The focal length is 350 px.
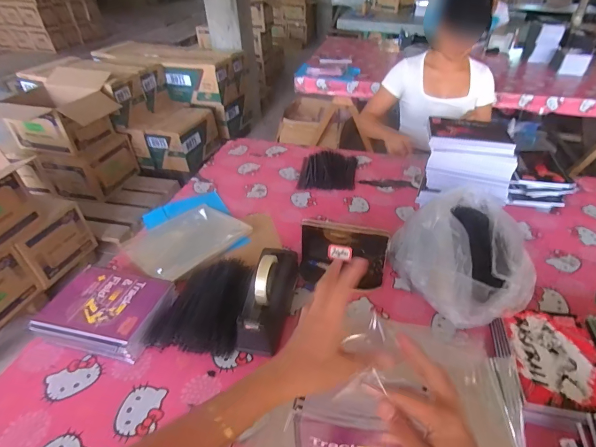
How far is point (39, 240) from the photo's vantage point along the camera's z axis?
1.884 m

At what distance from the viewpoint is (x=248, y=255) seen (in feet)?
2.880

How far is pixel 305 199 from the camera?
1090 mm

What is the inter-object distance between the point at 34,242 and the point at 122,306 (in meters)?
1.499

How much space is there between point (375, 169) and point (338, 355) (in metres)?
0.948

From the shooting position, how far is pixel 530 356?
58.6cm

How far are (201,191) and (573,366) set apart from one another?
3.417 ft

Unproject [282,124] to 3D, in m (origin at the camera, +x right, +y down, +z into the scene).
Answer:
(-0.107, -0.747, 2.673)

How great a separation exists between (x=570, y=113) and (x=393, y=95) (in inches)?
51.68

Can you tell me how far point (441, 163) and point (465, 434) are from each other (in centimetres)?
68.3

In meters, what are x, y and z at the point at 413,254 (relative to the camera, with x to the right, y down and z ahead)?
(0.227, 0.061, 0.672)

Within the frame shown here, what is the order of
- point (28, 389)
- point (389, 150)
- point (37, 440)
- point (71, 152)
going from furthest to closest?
1. point (71, 152)
2. point (389, 150)
3. point (28, 389)
4. point (37, 440)

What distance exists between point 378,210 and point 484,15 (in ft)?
2.514

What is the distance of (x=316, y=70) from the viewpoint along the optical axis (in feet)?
7.516

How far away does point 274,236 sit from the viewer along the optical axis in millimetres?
937

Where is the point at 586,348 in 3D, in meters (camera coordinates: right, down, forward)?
(0.527, 0.228, 0.594)

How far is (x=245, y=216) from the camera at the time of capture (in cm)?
104.0

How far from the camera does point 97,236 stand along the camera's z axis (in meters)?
2.289

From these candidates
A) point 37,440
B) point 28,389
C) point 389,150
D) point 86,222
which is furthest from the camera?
point 86,222

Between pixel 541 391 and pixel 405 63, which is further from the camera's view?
pixel 405 63

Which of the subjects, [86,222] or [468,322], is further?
[86,222]

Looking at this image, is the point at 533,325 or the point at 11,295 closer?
the point at 533,325

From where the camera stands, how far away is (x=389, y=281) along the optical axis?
2.642ft
